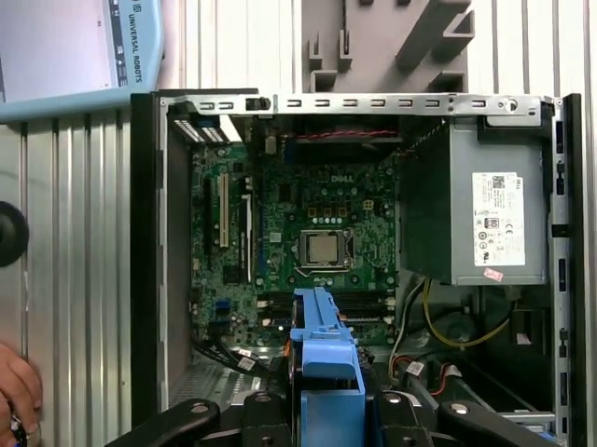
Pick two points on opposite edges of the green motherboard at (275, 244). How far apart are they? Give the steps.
Physical size ≈ 24.2 cm
Edge pixels: (192, 244), (395, 244)
Size in pixels = 395 - 192 = 203 px
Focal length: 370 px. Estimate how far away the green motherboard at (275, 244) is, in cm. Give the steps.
Distance = focal length × physical size / size in pixels = 370 × 24.2 / 203 = 44.1 cm
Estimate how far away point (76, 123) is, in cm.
45.8
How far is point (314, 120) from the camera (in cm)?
29.8
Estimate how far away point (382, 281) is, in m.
0.443
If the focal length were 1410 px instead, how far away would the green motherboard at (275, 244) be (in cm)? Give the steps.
Distance = focal length × physical size / size in pixels = 1410 × 24.2 / 203 = 168.1 cm
